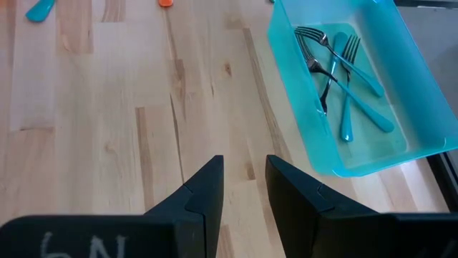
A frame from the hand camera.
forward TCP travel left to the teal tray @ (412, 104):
23.6 cm.
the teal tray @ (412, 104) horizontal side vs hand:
Right.
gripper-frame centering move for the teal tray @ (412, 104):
26.4 cm right, then 3.2 cm down.
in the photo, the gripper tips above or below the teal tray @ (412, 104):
Below.
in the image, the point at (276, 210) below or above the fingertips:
Below.
